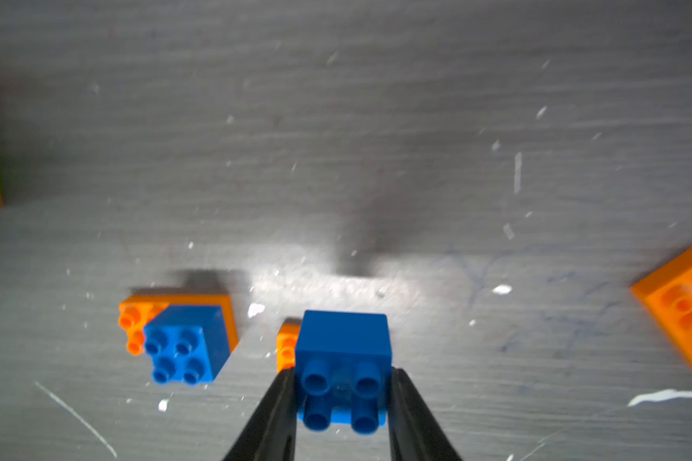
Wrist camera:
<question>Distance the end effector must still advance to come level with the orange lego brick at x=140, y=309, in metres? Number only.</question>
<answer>0.053</answer>
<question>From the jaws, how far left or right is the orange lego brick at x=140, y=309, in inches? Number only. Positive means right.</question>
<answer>-4.8</answer>
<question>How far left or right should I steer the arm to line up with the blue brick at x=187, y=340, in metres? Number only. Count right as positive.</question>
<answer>-0.080</answer>
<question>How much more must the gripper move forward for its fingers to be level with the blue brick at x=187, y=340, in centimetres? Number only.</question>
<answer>3.1</answer>
